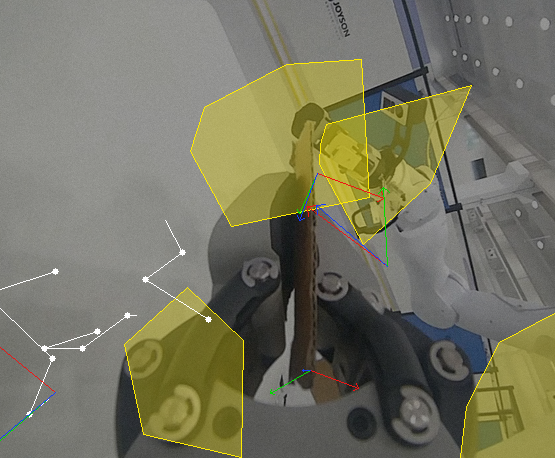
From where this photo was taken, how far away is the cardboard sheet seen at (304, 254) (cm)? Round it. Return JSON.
{"result_cm": 10}
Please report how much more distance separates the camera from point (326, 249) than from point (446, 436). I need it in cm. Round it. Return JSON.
{"result_cm": 5}
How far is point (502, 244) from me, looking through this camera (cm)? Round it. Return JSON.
{"result_cm": 556}
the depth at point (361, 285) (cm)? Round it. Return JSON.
{"result_cm": 9}
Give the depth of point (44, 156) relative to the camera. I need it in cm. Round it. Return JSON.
{"result_cm": 27}
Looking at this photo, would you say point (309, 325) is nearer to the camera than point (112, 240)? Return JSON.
{"result": true}
